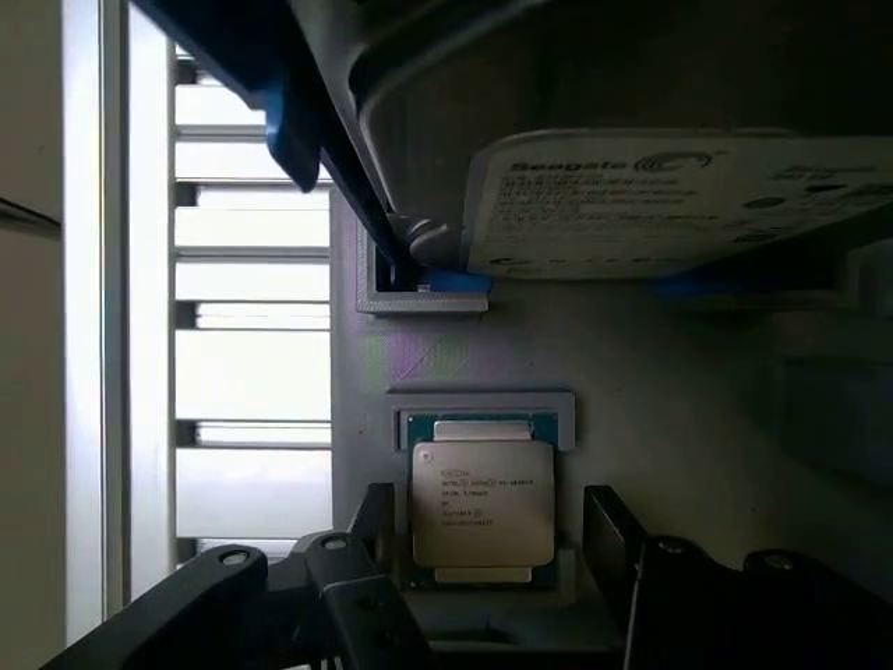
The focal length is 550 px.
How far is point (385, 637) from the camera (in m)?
0.073
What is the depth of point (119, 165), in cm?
18.0
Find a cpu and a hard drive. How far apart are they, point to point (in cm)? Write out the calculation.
Cpu: at (482, 503), depth ≈ 15.9 cm
Hard drive: at (656, 203), depth ≈ 7.5 cm
Offset across the image ≈ 6.8 cm
Depth offset = 15.9 - 7.5 = 8.4 cm
Distance = √(offset across the image² + depth offset²) = √(6.8² + 8.4²) = 10.8 cm
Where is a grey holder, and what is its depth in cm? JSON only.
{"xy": [565, 420], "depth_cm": 16.2}
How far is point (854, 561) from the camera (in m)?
0.171
